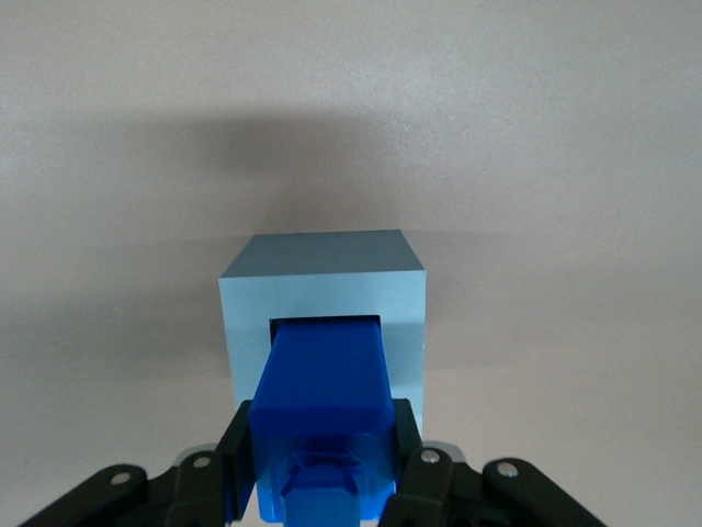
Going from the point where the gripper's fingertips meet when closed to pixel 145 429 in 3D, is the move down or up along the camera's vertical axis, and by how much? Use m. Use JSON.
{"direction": "down", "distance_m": 0.062}

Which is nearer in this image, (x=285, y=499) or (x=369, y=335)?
(x=285, y=499)

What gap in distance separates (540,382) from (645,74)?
20.2 cm

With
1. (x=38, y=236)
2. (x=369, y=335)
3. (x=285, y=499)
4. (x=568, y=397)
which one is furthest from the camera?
(x=568, y=397)

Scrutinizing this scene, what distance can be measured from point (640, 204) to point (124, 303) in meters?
0.330

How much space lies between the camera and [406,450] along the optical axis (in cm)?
11.2

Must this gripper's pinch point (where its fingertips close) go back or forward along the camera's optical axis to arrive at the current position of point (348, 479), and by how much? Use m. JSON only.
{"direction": "back", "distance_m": 0.037}

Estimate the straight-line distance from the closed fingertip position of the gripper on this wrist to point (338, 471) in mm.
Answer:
37

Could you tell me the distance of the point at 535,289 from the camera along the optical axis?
0.274 metres

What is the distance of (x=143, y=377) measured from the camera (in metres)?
0.281

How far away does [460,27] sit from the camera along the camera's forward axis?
23.0 cm

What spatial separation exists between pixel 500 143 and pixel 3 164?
0.287 meters

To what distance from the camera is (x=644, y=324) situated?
284 millimetres

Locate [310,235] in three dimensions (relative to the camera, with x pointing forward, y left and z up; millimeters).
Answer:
(254, 27, 17)

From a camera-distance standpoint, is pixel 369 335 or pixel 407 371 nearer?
pixel 369 335

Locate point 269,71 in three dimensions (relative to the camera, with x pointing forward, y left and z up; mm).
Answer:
(232, 48, 106)

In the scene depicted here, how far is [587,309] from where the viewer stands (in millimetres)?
279

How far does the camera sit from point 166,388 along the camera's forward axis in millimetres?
284

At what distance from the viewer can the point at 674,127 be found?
248 millimetres

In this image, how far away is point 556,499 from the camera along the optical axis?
0.088 meters

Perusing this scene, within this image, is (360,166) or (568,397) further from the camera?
(568,397)

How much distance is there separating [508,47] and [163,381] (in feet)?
0.973

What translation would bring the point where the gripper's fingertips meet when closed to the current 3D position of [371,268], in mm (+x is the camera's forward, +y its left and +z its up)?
(32, -17, 51)

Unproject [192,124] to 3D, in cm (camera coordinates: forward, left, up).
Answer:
(23.8, 9.3, 7.9)

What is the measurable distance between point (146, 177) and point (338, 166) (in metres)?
0.112

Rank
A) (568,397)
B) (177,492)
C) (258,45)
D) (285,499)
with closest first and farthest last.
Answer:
(177,492) → (285,499) → (258,45) → (568,397)

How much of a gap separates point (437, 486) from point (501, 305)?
7.87 inches
